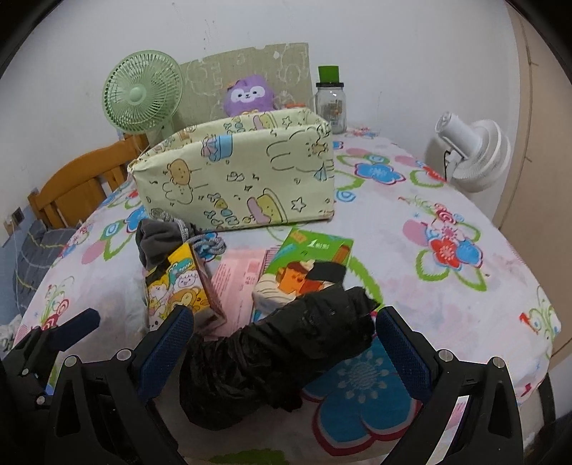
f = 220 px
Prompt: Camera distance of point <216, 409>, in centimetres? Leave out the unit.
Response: 7.8

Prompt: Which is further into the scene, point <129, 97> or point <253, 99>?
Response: point <253, 99>

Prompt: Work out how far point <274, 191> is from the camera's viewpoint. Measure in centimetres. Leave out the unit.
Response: 19.6

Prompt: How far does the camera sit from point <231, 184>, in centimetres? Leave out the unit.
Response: 18.7

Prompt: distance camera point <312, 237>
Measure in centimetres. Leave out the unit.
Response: 17.0

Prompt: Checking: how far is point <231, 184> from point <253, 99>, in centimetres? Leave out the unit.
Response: 42.4

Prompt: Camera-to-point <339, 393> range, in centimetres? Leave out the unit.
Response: 10.2

